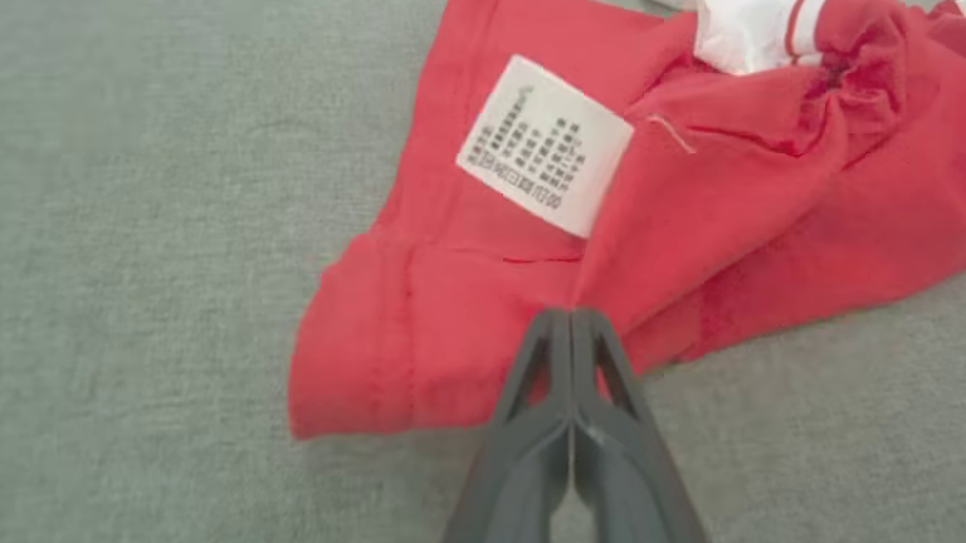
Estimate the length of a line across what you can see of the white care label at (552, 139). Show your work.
Physical span ≈ 2.8 cm
Edge pixels: (515, 202), (580, 93)
Span in the image = sqrt((580 - 515)^2 + (202 - 93)^2) = 127 px
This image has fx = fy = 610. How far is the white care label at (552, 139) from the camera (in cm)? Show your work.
Distance = focal length * physical span / span in the image = 610 * 2.8 / 127 = 13.4 cm
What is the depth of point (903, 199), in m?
0.195
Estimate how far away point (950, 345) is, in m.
0.196
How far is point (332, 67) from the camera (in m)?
0.223
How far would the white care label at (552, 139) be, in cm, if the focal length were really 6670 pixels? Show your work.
Distance = focal length * physical span / span in the image = 6670 * 2.8 / 127 = 147.1 cm
